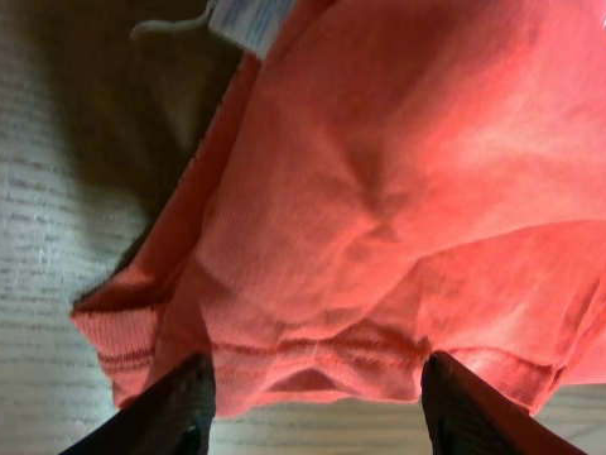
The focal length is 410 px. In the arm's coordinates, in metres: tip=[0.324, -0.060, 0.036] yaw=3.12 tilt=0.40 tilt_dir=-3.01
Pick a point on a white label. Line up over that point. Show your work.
White label: pixel (243, 20)
Going straight down, the gripper lands at: (262, 277)
Offset right in the picture: about -0.003 m
Offset up in the picture: about 0.077 m
Picture right, in the arm's axes = (cos(yaw), sin(yaw)) = (cos(3.12), sin(3.12)) = (-1.000, 0.022)
Picture up, in the arm's axes = (-sin(yaw), cos(yaw)) = (-0.022, -1.000)
Move = offset right * picture right + offset up * picture up = -0.003 * (-1.000, 0.022) + 0.077 * (-0.022, -1.000) = (0.001, -0.077) m
New position = tip + move = (0.324, -0.060) + (0.001, -0.077) = (0.325, -0.137) m
Length of the move = sqrt(0.001^2 + (-0.077)^2) = 0.077 m
Lined up before the move (within 0.02 m)? 0.077 >= 0.02, so no
